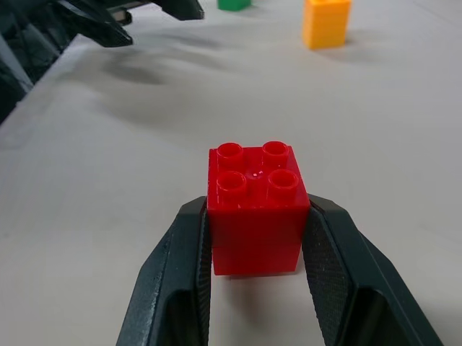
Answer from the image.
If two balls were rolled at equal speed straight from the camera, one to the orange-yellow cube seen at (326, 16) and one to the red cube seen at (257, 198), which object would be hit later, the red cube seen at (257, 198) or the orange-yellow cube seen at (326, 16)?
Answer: The orange-yellow cube
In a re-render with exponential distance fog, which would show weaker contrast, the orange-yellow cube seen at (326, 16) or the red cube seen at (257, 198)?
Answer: The orange-yellow cube
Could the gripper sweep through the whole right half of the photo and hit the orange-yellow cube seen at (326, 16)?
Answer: Yes
